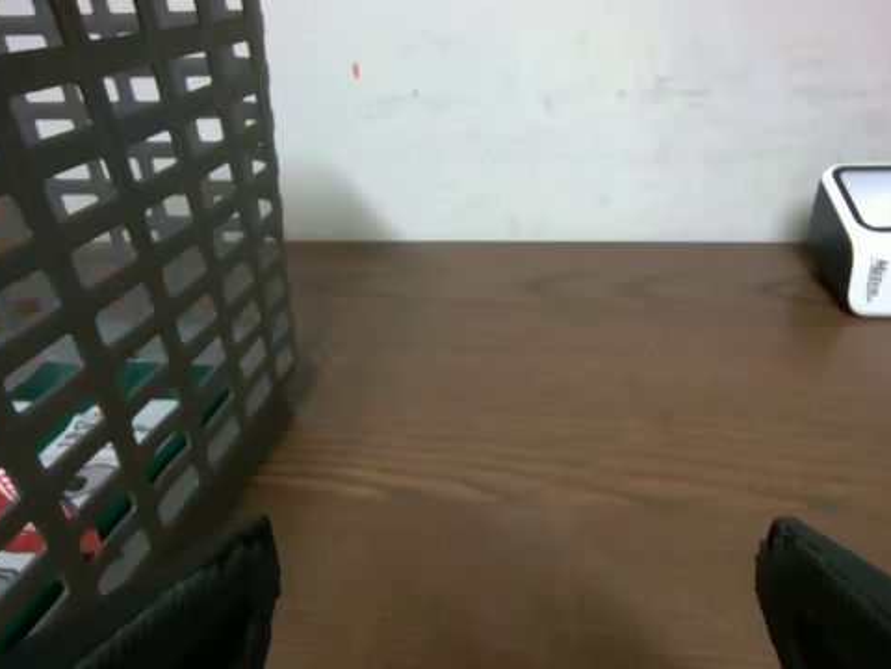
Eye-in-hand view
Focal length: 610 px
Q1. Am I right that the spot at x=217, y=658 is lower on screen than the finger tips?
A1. Yes.

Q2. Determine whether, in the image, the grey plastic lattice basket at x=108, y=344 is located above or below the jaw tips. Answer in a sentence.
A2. The grey plastic lattice basket at x=108, y=344 appears above the jaw tips in the image.

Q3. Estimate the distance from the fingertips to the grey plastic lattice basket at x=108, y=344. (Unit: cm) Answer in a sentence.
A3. Measured at the fingertips, my distance to the grey plastic lattice basket at x=108, y=344 is 18.0 cm.

